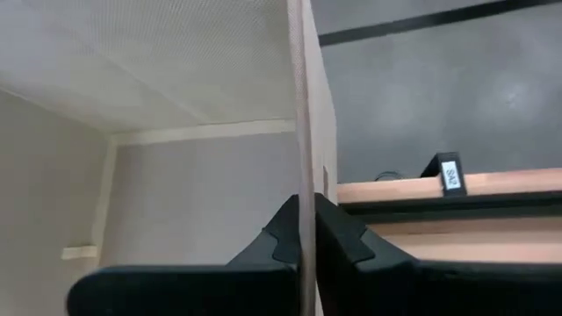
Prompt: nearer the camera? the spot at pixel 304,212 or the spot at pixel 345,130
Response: The spot at pixel 304,212.

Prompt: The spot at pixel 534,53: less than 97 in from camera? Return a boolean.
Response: True

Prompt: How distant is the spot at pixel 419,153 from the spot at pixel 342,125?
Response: Around 12.2 in.

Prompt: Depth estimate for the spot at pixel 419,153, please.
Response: Around 41.3 in.

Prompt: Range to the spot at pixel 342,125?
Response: Around 45.9 in.

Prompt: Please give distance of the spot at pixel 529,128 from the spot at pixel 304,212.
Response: Around 49.6 in.

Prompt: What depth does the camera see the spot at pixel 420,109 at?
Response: Around 43.7 in.

